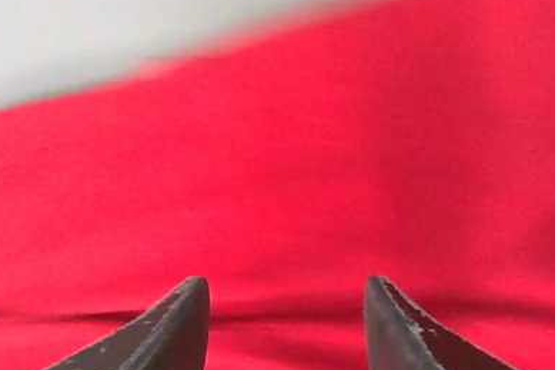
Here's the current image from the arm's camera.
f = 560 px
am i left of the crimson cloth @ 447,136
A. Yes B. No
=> A
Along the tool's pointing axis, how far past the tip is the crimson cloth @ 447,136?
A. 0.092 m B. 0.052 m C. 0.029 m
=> A
